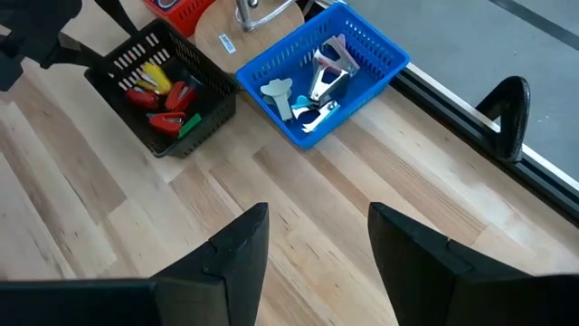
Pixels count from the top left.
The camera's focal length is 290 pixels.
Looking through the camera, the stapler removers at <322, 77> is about 0.35 metres away.
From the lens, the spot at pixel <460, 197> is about 0.31 metres away.
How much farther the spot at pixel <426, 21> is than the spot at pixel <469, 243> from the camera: 1.13 metres.
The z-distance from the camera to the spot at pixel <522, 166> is 0.30 metres.
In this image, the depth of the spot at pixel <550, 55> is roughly 1.29 metres.
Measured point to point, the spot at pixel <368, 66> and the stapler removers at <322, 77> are 0.06 metres apart.
